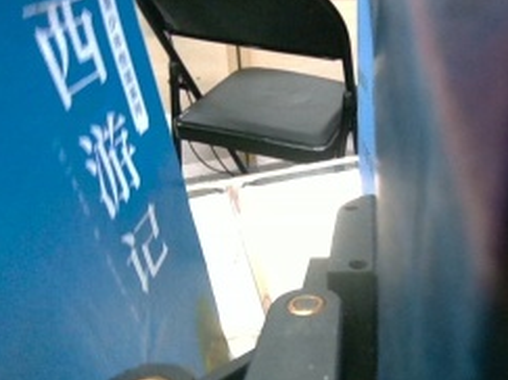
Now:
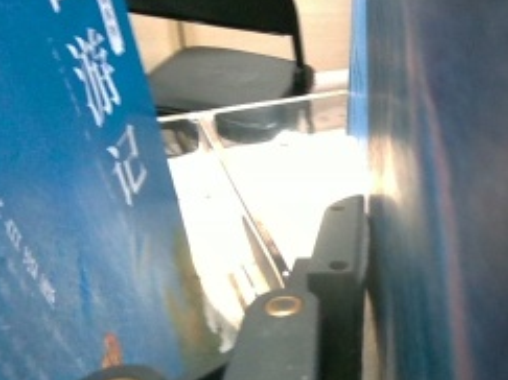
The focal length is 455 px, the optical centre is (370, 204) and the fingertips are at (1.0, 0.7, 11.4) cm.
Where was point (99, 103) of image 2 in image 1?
[115, 192]
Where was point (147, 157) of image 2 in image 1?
[171, 232]
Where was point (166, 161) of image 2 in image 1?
[193, 227]
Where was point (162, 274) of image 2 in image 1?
[179, 354]
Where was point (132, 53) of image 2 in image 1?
[160, 125]
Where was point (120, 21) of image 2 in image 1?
[146, 97]
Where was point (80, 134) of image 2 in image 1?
[87, 235]
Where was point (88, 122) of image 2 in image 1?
[99, 217]
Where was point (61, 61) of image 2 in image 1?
[69, 162]
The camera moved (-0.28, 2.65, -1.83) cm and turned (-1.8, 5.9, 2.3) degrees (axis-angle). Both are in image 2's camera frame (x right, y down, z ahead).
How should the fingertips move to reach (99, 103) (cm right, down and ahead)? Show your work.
Match in image 1: (115, 192)
Lens distortion: small
With the camera's turn undone = (115, 192) rotated by (1.8, -5.9, -2.3) degrees = (49, 188)
Parallax in y = 188 − 103 = 85 px
Pixels from centre = 188 − 204 = -16 px
Depth = (focal length × move down − pixels from centre × move ahead) / parallax = (455 × 2.65 − (-16) × (-1.83)) / 85 = (1205.75 − 29.28) / 85 = 1176.47 / 85 = 13.8 cm
Right of the camera = (x − centre x) × depth / focal length = (99 − 370) × 13.8 / 455 = -8.2 cm
Down from the camera = (y − centre y) × depth / focal length = (103 − 204) × 13.8 / 455 = -3.1 cm
Offset = (right, down, depth) − fingertips = (-8.2, -3.1, 13.8) − (1.0, 0.7, 11.4) = (-9.2, -3.8, 2.4) cm
Between the fingers? no
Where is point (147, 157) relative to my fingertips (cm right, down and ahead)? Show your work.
Match in image 1: (171, 232)
Lens distortion: small
With the camera's turn undone = (171, 232) rotated by (1.8, -5.9, -2.3) degrees = (114, 228)
Parallax in y = 228 − 157 = 71 px
Pixels from centre = 228 − 204 = 24 px
Depth = (focal length × move down − pixels from centre × move ahead) / parallax = (455 × 2.65 − 24 × (-1.83)) / 71 = (1205.75 − (-43.92)) / 71 = 1249.67 / 71 = 17.6 cm
Right of the camera = (x − centre x) × depth / focal length = (147 − 370) × 17.6 / 455 = -8.6 cm
Down from the camera = (y − centre y) × depth / focal length = (157 − 204) × 17.6 / 455 = -1.8 cm
Offset = (right, down, depth) − fingertips = (-8.6, -1.8, 17.6) − (1.0, 0.7, 11.4) = (-9.6, -2.5, 6.2) cm
Between the fingers? no
